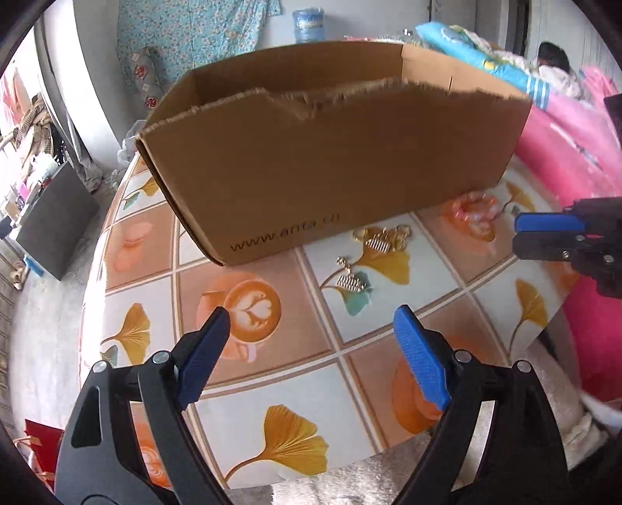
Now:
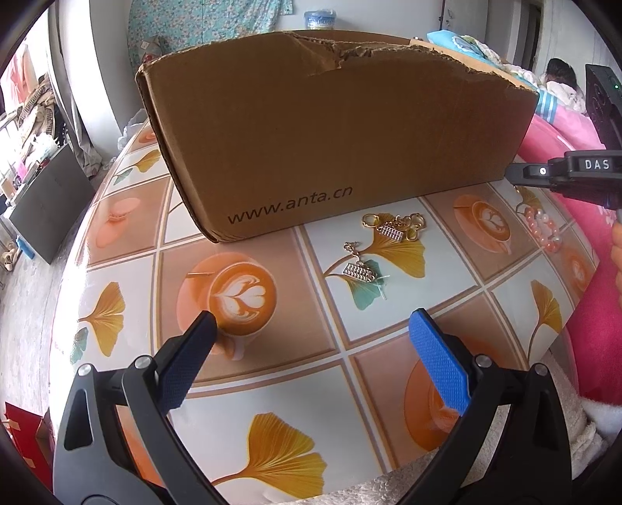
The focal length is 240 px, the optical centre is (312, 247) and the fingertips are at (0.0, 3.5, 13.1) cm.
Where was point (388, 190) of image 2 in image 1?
[379, 209]
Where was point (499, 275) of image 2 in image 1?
[482, 276]
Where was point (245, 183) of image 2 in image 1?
[243, 220]
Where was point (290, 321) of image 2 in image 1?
[293, 328]
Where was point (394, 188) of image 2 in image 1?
[381, 205]
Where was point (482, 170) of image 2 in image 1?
[474, 180]
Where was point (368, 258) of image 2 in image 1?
[358, 270]
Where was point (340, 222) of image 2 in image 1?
[334, 240]
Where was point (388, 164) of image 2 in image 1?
[373, 188]
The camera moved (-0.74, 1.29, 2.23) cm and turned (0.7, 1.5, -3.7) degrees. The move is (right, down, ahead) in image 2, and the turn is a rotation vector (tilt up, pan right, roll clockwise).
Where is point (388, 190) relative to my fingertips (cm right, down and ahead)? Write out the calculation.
In image 1: (379, 209)
Lens distortion: too large to triangulate
Depth ≈ 15.7 cm
Right of the camera ≈ 5.3 cm
Down from the camera ≈ -4.0 cm
From the fingertips = (right, down, depth) - fingertips = (5.3, -4.0, 15.7) - (0.0, 3.5, 13.1) = (5.3, -7.5, 2.6) cm
If I closed now, would that point be between the fingertips? no
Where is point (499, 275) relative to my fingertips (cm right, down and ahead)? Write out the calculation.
In image 1: (482, 276)
Lens distortion: too large to triangulate
Depth ≈ 13.1 cm
Right of the camera ≈ 13.3 cm
Down from the camera ≈ 1.9 cm
From the fingertips = (right, down, depth) - fingertips = (13.3, 1.9, 13.1) - (0.0, 3.5, 13.1) = (13.3, -1.6, 0.0) cm
If I closed now, would that point be between the fingertips? no
